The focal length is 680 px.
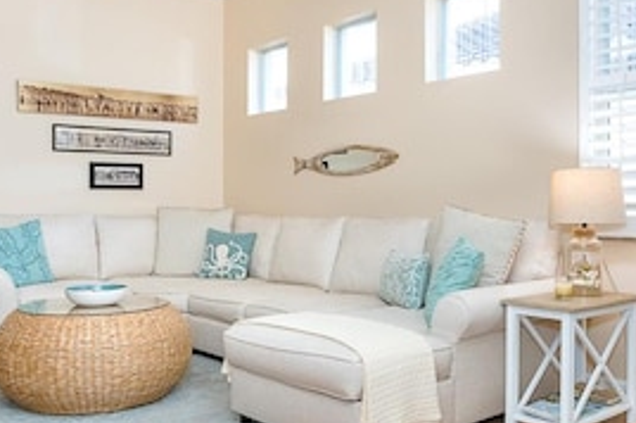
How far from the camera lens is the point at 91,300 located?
347 centimetres

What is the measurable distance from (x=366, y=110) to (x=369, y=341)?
2.43 meters

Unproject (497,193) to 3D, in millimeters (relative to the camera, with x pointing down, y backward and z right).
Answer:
(-103, -3887, 1045)

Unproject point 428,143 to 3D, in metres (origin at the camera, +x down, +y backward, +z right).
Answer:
(-0.43, -4.33, 0.72)

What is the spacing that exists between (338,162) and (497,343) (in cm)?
227

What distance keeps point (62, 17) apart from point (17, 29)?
0.36m

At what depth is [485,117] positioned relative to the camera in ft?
13.0

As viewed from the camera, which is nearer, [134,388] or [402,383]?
[402,383]

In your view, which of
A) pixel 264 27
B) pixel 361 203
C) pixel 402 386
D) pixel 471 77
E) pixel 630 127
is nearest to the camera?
pixel 402 386

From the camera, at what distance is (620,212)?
2.97 meters

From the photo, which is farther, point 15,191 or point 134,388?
point 15,191

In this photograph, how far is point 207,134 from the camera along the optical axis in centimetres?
624

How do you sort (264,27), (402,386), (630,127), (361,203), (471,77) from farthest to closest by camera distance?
(264,27), (361,203), (471,77), (630,127), (402,386)

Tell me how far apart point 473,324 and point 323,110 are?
8.72 ft

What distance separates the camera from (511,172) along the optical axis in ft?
12.5

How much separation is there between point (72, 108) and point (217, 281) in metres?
1.86

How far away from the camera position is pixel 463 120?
4.08 metres

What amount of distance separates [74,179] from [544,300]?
3.99 m

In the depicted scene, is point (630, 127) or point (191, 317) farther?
point (191, 317)

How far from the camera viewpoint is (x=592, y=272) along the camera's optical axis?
10.2ft

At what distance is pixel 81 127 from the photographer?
5.57m

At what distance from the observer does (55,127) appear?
17.9 feet

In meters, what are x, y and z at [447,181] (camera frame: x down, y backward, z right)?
(-0.18, -4.20, 0.81)
